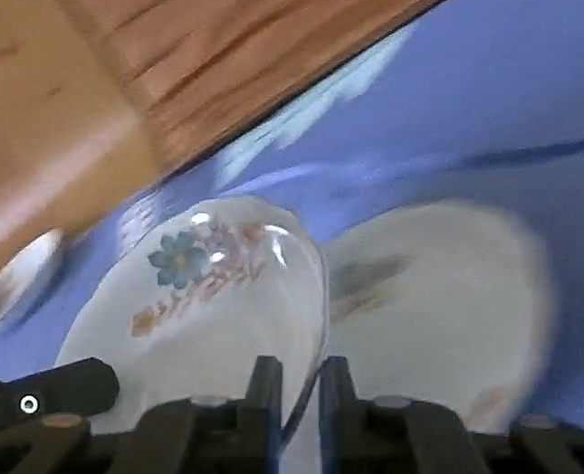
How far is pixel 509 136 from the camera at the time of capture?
10.41 inches

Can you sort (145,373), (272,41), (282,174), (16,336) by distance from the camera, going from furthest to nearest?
(272,41) → (16,336) → (282,174) → (145,373)

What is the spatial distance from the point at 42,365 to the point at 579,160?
34.4cm

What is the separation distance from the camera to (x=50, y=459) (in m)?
0.077

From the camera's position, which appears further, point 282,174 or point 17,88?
point 17,88

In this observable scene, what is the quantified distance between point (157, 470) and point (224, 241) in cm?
12.2

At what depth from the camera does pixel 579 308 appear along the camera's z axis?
0.612 feet

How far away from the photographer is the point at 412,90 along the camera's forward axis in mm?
350

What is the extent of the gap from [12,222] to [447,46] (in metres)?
0.451

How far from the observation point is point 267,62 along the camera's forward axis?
52.6 centimetres

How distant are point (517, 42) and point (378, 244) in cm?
14.4

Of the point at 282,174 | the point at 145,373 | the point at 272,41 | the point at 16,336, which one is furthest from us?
the point at 272,41

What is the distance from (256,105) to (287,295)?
1.123 ft

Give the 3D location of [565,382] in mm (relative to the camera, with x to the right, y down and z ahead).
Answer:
(76, 41, 174)

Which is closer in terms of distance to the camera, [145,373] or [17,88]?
[145,373]

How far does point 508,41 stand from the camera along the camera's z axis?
12.63 inches

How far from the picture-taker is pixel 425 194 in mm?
271

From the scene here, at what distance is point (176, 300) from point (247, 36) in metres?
0.375

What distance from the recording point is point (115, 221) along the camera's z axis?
51.7cm

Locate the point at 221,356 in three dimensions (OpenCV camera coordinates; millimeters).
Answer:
(-19, 32, 179)

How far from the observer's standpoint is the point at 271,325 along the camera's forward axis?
0.173 meters

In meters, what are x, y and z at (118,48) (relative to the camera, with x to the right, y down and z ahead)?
(-0.145, -0.157, 0.536)
